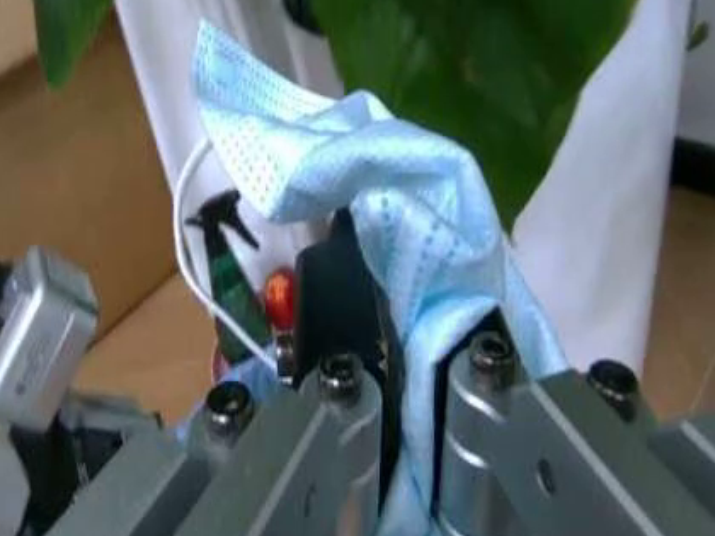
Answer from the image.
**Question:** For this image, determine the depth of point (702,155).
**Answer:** ~83.2 centimeters

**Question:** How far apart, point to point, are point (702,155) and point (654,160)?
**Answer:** ~41.2 centimeters

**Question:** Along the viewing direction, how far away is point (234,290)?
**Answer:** ~77.8 centimeters

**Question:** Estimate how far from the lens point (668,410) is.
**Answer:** ~64.8 centimeters

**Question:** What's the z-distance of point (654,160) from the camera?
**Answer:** ~50.1 centimeters

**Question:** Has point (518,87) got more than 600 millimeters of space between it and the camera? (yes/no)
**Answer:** no

